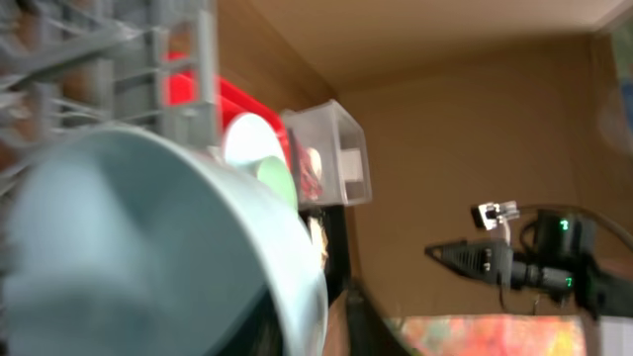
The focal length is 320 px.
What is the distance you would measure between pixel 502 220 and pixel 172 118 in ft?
1.63

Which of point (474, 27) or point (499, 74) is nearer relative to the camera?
point (474, 27)

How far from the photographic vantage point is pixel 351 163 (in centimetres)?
83.0

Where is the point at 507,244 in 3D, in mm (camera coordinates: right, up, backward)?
(271, -94, -453)

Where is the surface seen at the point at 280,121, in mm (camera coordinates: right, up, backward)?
(-61, 96, -535)

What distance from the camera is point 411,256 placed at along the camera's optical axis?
1.02 meters

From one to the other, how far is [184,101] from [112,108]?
10.9cm

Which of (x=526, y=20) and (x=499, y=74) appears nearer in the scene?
(x=526, y=20)

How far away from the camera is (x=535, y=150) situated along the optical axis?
90.2cm

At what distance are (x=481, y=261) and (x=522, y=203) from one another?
58.6 centimetres

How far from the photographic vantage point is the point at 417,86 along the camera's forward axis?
102.1cm

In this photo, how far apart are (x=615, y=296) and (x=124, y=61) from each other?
2.036 feet

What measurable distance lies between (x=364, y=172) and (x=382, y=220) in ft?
0.97

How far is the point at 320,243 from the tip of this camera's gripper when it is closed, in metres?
0.60

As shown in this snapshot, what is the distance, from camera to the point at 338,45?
734 millimetres

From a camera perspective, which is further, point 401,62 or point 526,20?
point 401,62

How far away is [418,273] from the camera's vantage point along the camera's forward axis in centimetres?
101.9

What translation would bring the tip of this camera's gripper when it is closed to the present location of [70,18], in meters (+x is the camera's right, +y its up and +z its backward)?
(-0.169, 0.145, -0.124)

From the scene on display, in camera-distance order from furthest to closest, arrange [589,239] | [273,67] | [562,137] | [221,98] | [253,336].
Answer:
1. [562,137]
2. [273,67]
3. [589,239]
4. [221,98]
5. [253,336]

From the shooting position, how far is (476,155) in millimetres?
958

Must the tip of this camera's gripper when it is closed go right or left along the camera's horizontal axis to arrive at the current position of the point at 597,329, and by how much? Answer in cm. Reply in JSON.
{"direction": "right", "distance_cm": 40.0}

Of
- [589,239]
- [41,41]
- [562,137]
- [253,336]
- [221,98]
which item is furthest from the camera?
[562,137]

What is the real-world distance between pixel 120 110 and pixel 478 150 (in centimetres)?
95.8

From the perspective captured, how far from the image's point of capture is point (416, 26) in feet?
2.27

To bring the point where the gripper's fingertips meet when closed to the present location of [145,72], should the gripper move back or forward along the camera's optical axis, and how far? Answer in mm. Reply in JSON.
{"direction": "forward", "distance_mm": 128}

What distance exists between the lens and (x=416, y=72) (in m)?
0.97

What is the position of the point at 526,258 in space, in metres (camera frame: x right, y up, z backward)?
(0.310, -0.118, -0.471)
